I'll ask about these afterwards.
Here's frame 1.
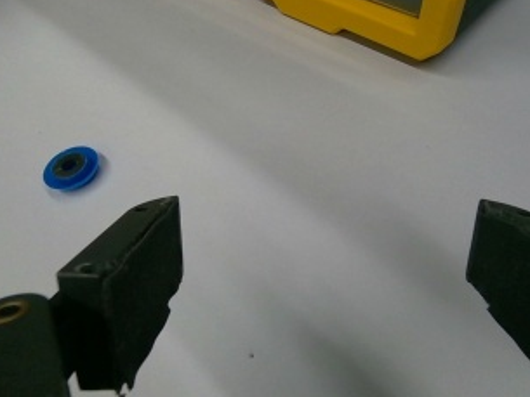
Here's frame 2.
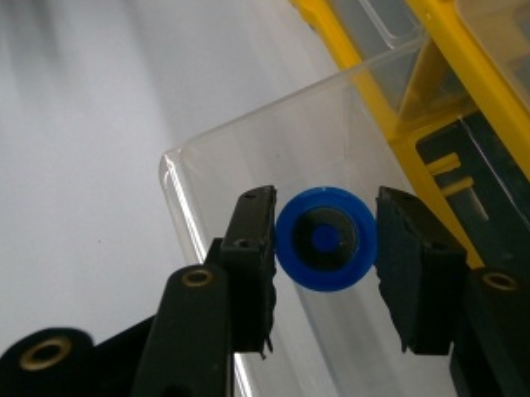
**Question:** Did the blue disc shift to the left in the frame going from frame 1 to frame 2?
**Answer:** no

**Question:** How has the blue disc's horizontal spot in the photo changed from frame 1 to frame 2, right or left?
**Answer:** right

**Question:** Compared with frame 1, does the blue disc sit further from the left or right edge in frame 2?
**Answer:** left

